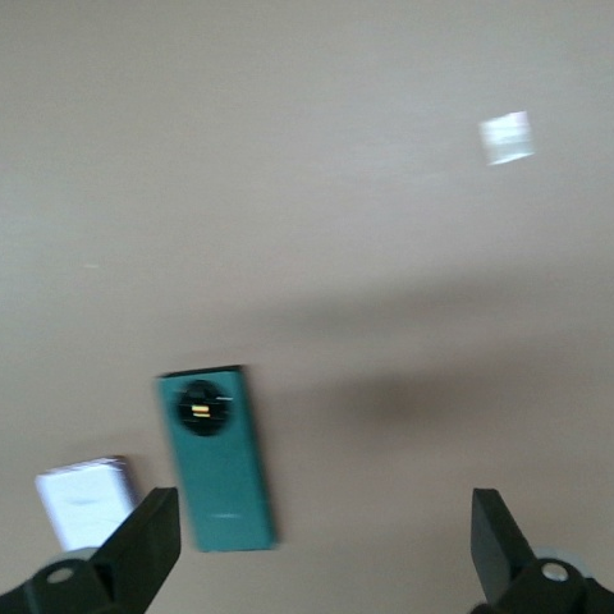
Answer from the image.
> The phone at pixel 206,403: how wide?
7.0 centimetres
